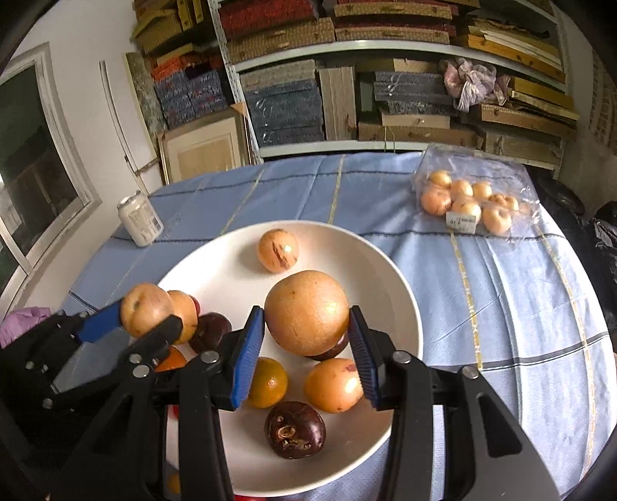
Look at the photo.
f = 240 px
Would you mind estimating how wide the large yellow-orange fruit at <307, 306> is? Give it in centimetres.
~4.1 centimetres
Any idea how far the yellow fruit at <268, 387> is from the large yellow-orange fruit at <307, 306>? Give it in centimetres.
~6.9 centimetres
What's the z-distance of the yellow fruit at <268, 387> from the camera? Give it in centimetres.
~13.1 centimetres
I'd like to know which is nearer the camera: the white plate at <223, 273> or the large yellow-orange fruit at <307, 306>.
the large yellow-orange fruit
